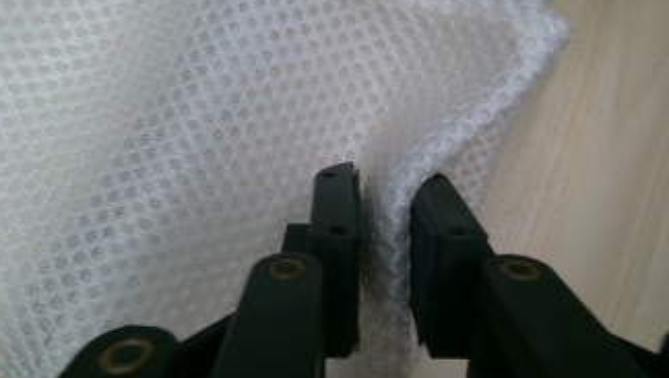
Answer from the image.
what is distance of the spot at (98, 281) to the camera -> 4.5 inches
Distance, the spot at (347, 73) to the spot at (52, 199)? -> 3.5 inches
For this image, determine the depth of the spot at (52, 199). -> 4.8 inches
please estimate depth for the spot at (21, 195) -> 4.9 inches
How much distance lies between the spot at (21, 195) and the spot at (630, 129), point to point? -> 7.1 inches
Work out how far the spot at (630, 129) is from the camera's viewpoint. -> 5.5 inches
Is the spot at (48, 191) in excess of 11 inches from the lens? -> no
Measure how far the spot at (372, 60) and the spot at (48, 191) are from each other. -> 3.8 inches
